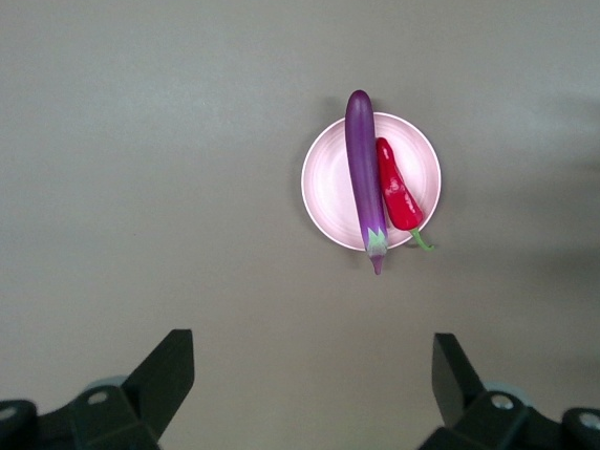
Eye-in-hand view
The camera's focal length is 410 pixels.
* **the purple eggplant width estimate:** 0.04 meters
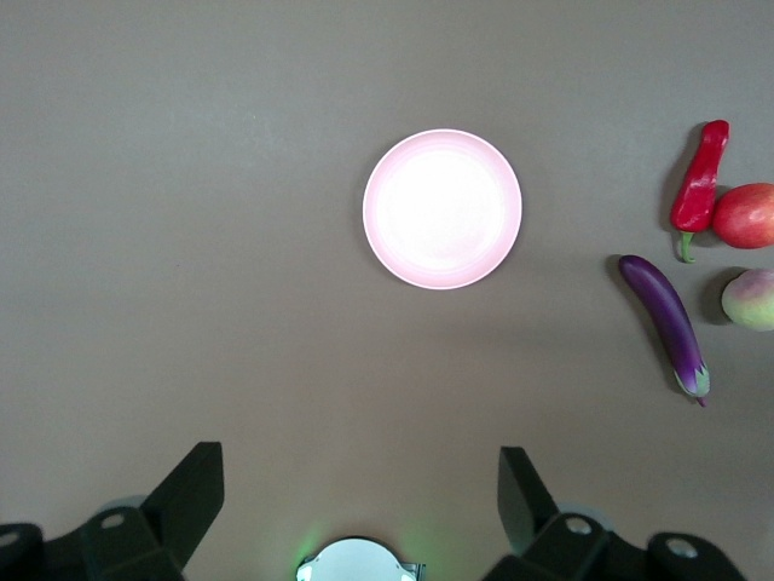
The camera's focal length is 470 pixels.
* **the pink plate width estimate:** 0.20 meters
